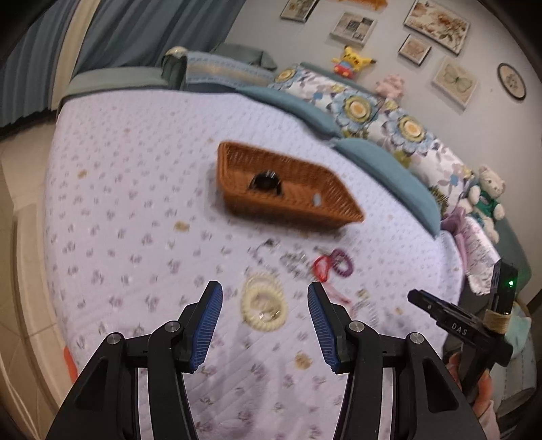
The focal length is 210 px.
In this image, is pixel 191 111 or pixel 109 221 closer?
pixel 109 221

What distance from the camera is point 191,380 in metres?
0.142

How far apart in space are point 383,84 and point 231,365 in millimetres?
1521

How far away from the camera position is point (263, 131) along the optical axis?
2.347 ft

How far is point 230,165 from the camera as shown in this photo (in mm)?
418

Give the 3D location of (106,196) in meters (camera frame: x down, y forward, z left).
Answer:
(-0.052, 0.239, 0.237)

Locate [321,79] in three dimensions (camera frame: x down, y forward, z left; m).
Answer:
(-0.956, 1.022, -0.346)

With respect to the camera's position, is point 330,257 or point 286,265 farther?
point 330,257

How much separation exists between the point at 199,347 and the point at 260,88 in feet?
4.195

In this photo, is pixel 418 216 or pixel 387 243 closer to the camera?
pixel 387 243

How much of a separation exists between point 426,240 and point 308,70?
49.97 inches

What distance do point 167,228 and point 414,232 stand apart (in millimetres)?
777

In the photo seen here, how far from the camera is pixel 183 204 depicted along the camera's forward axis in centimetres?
29.8

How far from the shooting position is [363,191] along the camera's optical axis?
0.679m

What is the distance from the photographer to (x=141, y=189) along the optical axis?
27.9 cm

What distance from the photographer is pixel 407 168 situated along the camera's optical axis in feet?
2.756

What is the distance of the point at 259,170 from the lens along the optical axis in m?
0.444

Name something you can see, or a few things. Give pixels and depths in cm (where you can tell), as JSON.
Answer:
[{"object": "pale lilac quilt", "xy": [136, 202], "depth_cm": 25.8}, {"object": "purple coil ring", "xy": [342, 262]}, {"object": "brown wicker basket", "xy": [304, 200]}]
